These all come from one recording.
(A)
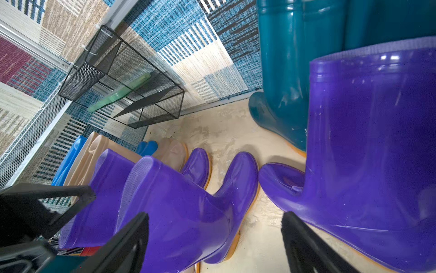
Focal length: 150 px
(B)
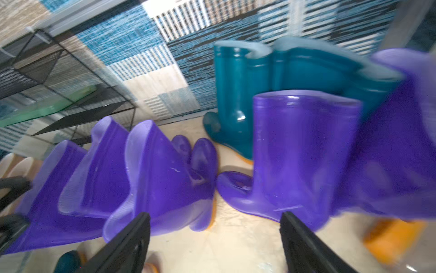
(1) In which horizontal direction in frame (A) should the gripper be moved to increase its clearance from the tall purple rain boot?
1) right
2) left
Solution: 2) left
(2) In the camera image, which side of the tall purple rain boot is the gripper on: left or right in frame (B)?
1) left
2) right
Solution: 1) left
